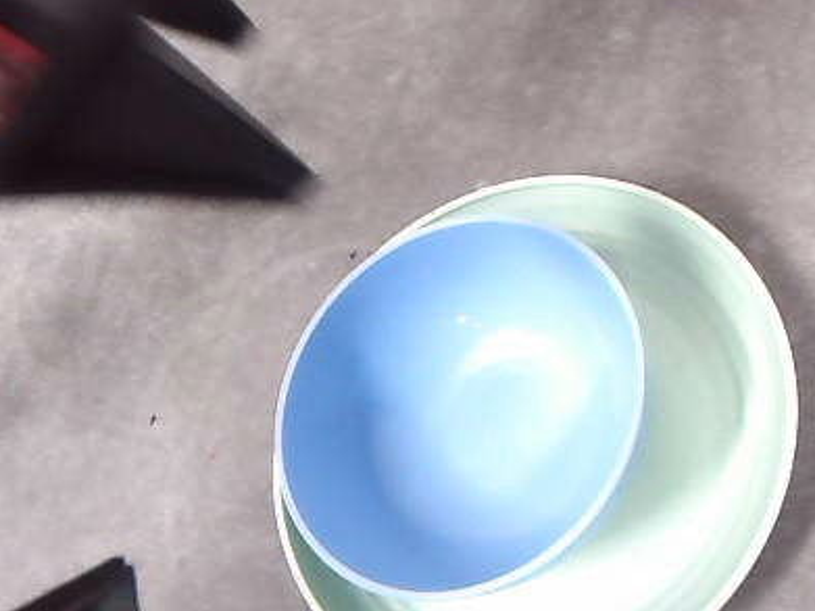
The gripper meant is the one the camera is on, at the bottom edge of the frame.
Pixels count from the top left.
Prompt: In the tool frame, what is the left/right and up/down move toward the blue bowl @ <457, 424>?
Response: 0.4in to the left, 3.4in down

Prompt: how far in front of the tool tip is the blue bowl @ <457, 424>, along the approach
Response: 9.1in

